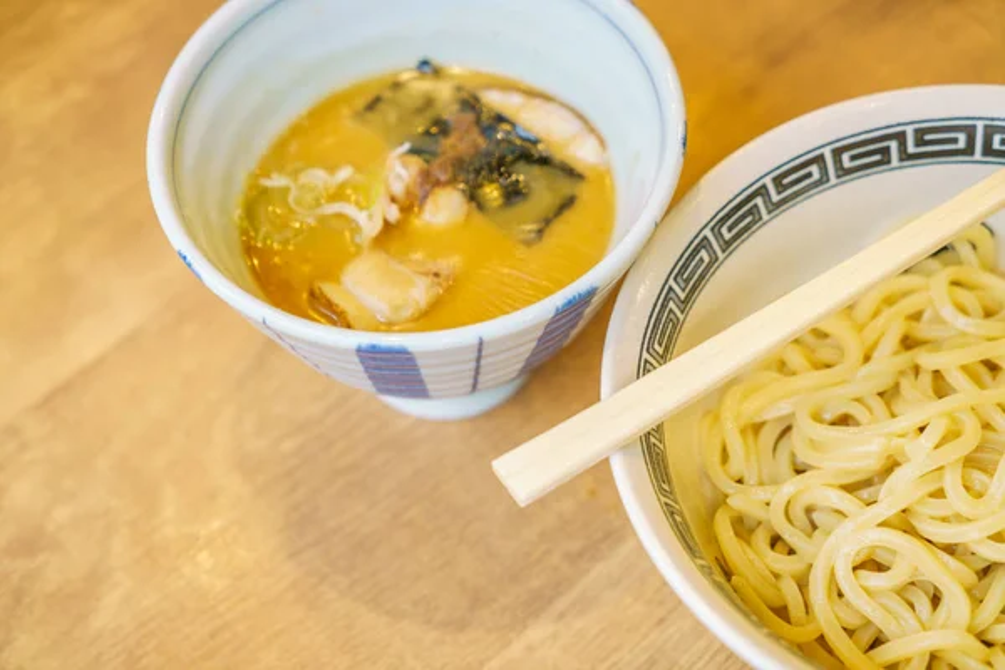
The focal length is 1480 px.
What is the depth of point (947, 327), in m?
0.37
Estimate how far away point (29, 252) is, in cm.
43.1
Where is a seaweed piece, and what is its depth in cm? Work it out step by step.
Location: (474, 151)
Edge pixels: (386, 89), (565, 211)
Size in pixels = √((565 − 386)² + (211 − 89)²) = 217 px
Real size ≈ 5.8 cm
Distance = focal length × real size / size in pixels = 1480 × 5.8 / 217 = 39.6 cm
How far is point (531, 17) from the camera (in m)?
0.39
